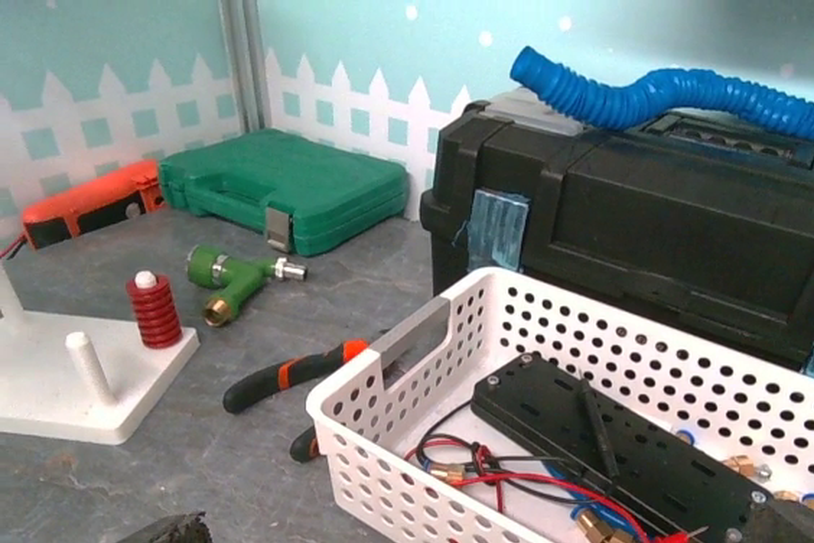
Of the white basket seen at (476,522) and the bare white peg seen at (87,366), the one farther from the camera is the bare white peg.
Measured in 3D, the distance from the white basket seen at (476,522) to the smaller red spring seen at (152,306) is 11.9 inches.
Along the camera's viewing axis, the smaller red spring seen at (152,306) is 16.3 inches out.
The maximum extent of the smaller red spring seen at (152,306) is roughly 2.4 inches.
